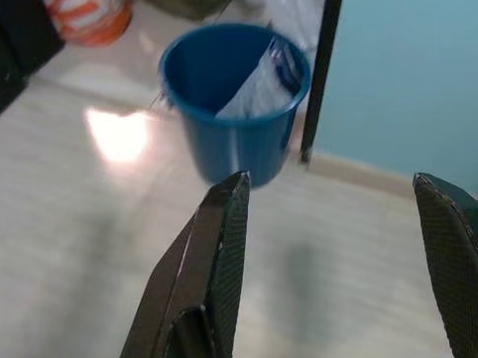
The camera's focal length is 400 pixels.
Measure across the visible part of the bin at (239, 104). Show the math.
Actual span ≈ 23.8 cm
Edges: (168, 99), (296, 108)
Span in the image = sqrt((296 - 168)^2 + (108 - 99)^2) = 128 px
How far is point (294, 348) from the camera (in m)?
0.760
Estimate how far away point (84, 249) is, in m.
0.830
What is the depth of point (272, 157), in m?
0.873
